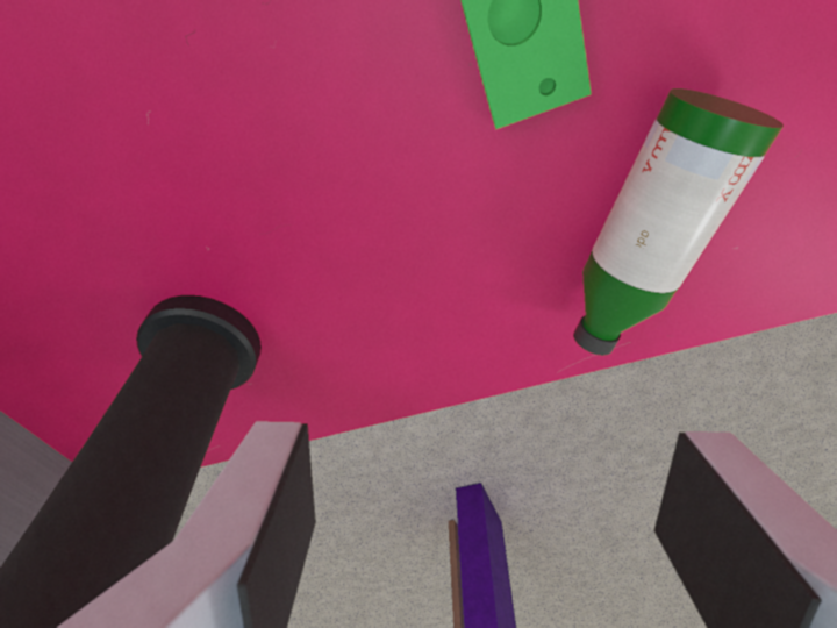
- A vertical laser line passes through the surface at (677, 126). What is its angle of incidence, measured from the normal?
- Approximately 67°.
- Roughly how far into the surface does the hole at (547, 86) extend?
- Approximately 0.5 centimeters.
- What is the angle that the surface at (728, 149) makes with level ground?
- Approximately 10°.
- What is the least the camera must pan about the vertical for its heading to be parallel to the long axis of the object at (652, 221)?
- Approximately 11°.
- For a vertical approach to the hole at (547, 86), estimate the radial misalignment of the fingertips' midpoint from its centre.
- Approximately 5.8 centimeters.
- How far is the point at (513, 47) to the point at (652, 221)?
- Approximately 12.0 centimeters.
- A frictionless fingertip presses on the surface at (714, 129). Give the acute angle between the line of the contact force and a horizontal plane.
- Approximately 59°.
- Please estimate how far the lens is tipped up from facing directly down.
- Approximately 39°.
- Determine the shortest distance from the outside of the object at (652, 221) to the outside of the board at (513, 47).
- Approximately 3.8 centimeters.
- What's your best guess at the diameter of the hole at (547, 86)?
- Approximately 0.9 centimeters.
